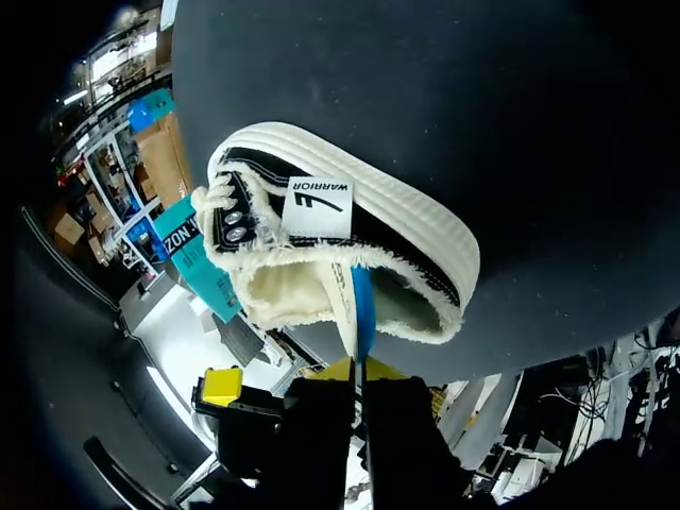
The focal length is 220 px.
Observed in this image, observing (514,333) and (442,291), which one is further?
(514,333)

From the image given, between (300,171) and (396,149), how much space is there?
5.8 centimetres

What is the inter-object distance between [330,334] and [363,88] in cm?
41.2

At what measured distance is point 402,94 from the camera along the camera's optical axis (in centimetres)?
8.6

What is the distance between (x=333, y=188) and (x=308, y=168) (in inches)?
1.05

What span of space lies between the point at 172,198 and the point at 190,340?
9.160 ft

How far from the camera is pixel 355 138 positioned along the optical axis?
12.3 cm

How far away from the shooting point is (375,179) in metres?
0.123

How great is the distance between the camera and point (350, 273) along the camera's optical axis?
104 mm

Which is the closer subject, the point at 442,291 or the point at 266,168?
the point at 442,291

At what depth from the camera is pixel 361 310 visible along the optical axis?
10.4 cm

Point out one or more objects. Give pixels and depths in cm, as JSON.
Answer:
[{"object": "insole", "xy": [360, 303], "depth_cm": 10.4}]

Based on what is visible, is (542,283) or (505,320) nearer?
(542,283)

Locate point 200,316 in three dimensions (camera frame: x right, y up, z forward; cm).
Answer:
(-229.9, -68.2, 271.8)

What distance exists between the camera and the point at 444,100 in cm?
7.6

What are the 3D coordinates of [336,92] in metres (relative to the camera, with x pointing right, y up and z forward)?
(-0.011, 0.109, 0.105)

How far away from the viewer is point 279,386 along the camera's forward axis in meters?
1.245

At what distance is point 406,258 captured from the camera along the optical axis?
10.1cm
